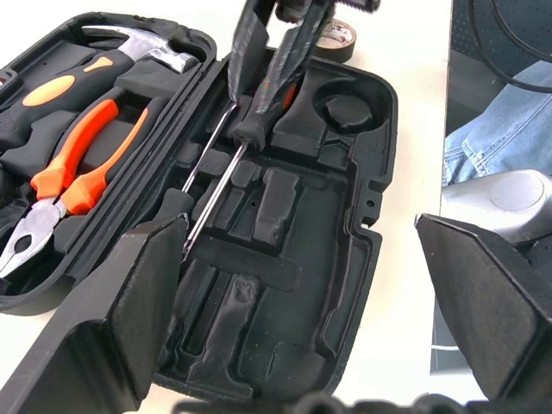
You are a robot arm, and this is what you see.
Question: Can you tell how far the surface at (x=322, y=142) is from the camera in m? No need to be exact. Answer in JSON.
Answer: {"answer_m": 0.23}

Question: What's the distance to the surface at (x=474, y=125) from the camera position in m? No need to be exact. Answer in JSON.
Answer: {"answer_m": 0.77}

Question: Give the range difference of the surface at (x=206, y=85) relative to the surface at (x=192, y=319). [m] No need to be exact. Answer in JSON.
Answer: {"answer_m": 0.07}

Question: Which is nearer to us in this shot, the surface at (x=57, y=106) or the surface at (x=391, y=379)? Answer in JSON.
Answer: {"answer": "surface at (x=391, y=379)"}

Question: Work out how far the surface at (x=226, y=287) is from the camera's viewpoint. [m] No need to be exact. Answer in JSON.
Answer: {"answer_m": 0.18}

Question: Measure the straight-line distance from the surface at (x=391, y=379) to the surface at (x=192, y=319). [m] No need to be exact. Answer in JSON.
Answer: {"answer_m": 0.11}

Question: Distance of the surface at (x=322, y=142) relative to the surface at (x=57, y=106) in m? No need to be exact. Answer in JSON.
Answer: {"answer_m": 0.19}

